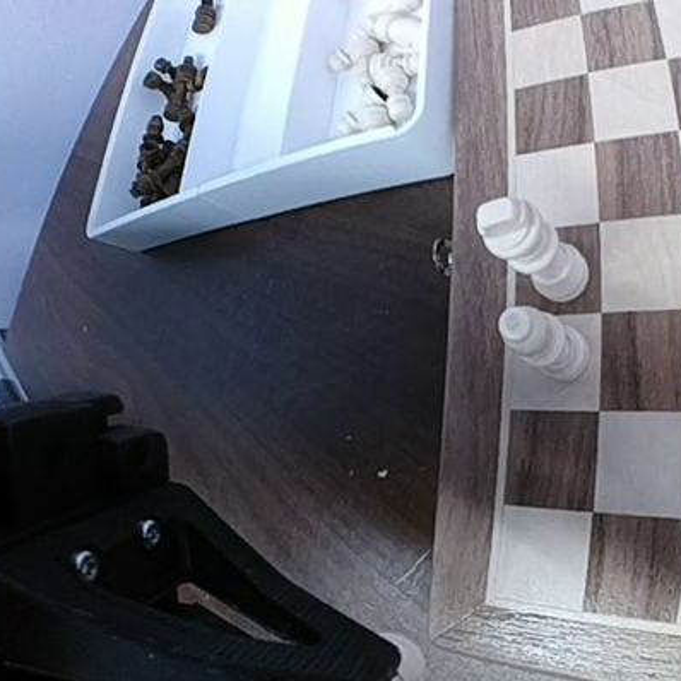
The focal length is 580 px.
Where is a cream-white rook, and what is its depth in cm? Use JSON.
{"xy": [531, 332], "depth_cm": 14.1}
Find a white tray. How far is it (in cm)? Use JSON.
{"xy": [247, 146], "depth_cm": 32.0}
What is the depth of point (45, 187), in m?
0.55
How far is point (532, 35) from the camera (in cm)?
19.1
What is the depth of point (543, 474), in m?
0.17
